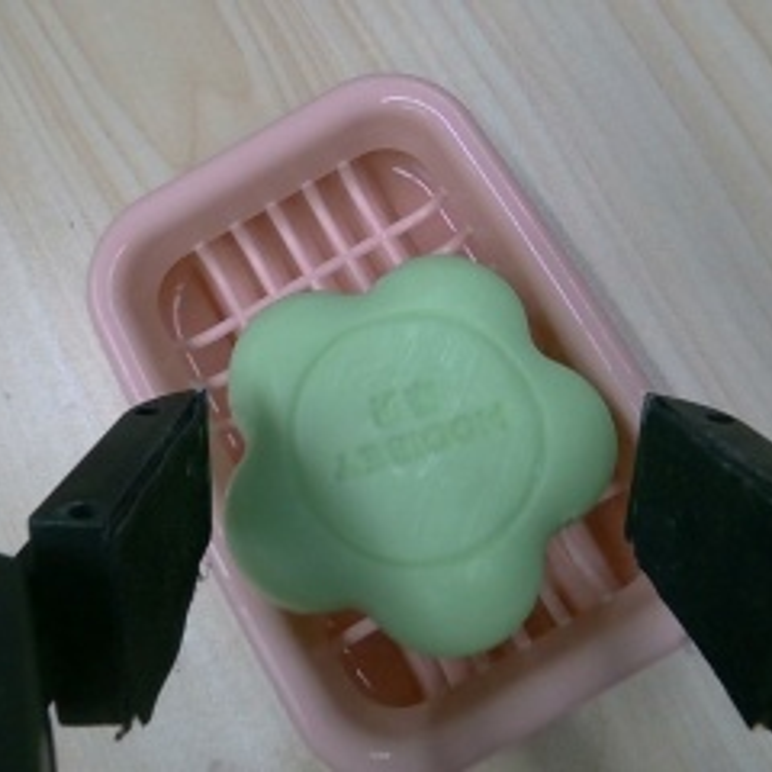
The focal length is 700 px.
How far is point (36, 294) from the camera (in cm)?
17.4
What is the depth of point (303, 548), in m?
0.107
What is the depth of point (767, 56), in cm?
16.3
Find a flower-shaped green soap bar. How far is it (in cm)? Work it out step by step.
Pixel: (432, 439)
Edge pixels: (302, 610), (503, 281)
Size in pixels = sqrt((503 - 302)^2 + (610 - 281)^2) = 386 px
True size: about 6.1 cm
Depth = focal length * true size / size in pixels = 700 * 6.1 / 386 = 11.1 cm
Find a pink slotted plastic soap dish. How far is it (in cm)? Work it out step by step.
Pixel: (365, 184)
Edge pixels: (245, 142), (558, 715)
Size in pixels = sqrt((558 - 245)^2 + (715 - 142)^2) = 653 px
True size: about 11.8 cm
Depth = focal length * true size / size in pixels = 700 * 11.8 / 653 = 12.6 cm
